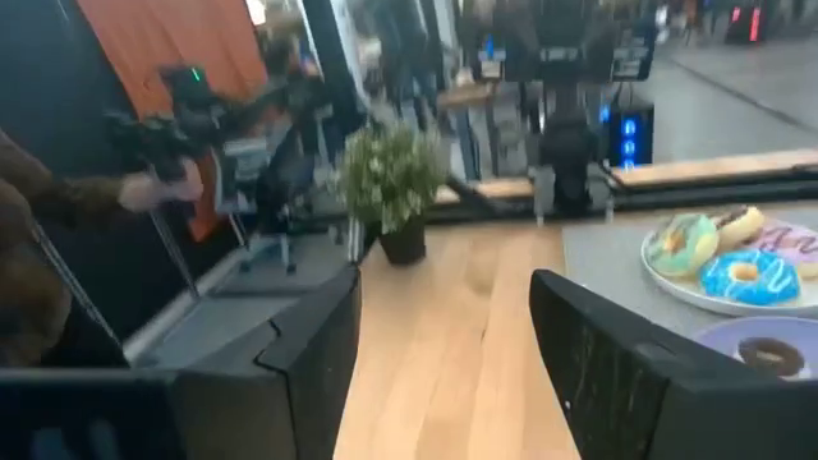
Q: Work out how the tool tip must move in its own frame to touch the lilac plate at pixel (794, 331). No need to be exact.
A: Right 14 in; down 7 in; forward 9 in
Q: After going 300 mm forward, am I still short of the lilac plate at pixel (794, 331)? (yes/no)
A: No
